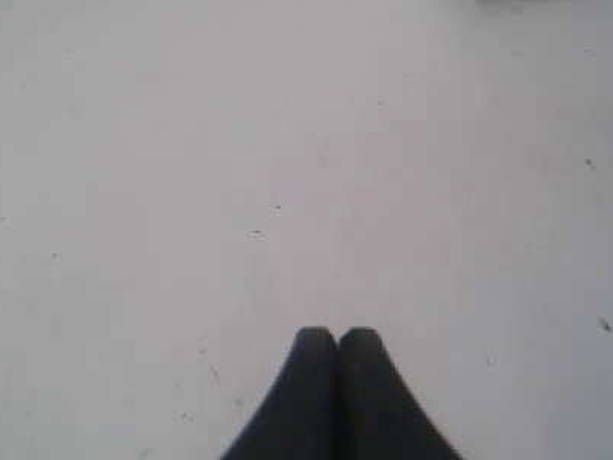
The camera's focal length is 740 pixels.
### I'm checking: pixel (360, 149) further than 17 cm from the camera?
Yep

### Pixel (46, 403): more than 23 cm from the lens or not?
Yep

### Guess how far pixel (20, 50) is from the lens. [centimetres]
About 53.9 cm

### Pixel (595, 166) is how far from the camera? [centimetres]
About 32.4 cm

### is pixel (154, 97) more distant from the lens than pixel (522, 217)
Yep

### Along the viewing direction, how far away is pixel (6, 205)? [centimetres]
About 42.4 cm

